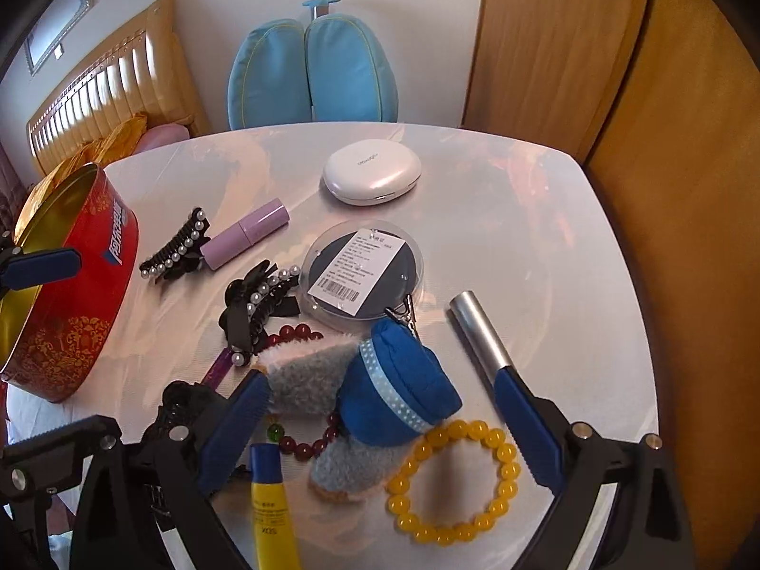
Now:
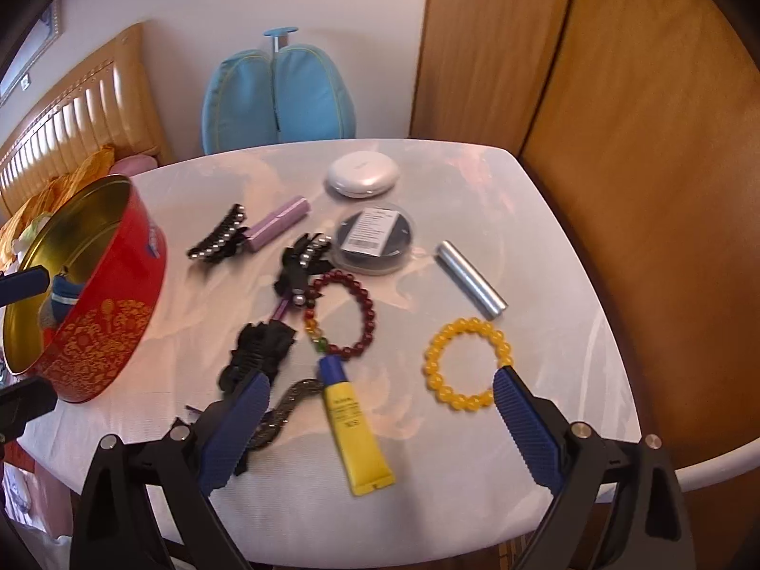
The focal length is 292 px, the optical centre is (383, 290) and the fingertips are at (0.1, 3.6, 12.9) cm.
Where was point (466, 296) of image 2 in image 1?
[478, 380]
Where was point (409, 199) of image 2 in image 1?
[430, 212]
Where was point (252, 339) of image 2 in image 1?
[176, 401]
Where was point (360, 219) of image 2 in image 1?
[346, 246]
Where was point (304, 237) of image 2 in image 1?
[260, 267]
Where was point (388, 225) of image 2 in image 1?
[380, 262]
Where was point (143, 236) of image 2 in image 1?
[102, 242]
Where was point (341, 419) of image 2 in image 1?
[260, 522]
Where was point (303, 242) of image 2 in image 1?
[257, 275]
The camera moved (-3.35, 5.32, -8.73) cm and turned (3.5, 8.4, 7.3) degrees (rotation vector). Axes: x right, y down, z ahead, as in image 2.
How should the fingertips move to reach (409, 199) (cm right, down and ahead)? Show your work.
In image 1: (430, 212)
Lens distortion: small
With the camera's turn undone = (430, 212) rotated by (-3.5, -8.4, -7.3) degrees = (378, 229)
Disparity in x = 378 - 409 = -31 px
Pixels from centre = 378 - 383 = -5 px
Depth = (focal length · move right - pixels from centre · move ahead) / disparity = (292 · (-3.35) - (-5) · (-8.73)) / (-31) = (-978.2 - 43.65) / (-31) = -1021.85 / (-31) = 33.0 cm
Right of the camera ≈ 3.0 cm
Down from the camera ≈ -10.6 cm
From the fingertips = (right, down, depth) - fingertips = (3.0, -10.6, 33.0) - (0.1, 3.6, 12.9) = (2.9, -14.2, 20.1) cm
Would the fingertips close on that exact spot? no
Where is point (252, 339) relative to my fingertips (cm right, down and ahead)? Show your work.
In image 1: (176, 401)
Lens distortion: too large to triangulate
Depth by eye ≈ 19.4 cm
Right of the camera ≈ -9.5 cm
Down from the camera ≈ 3.6 cm
From the fingertips = (right, down, depth) - fingertips = (-9.5, 3.6, 19.4) - (0.1, 3.6, 12.9) = (-9.6, 0.0, 6.5) cm
Would the fingertips close on that exact spot? no
